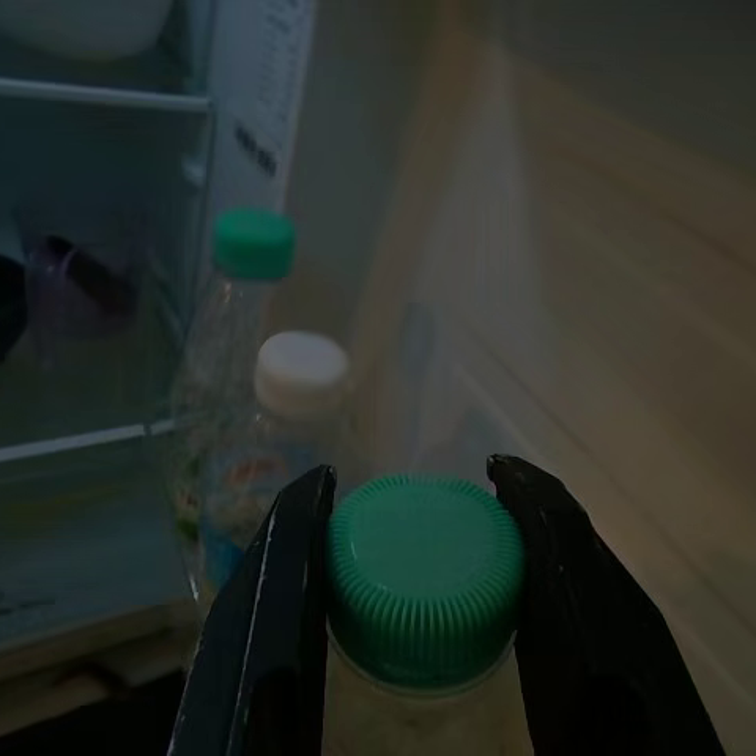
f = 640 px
depth of the green cap near <426, 550>	8 cm.
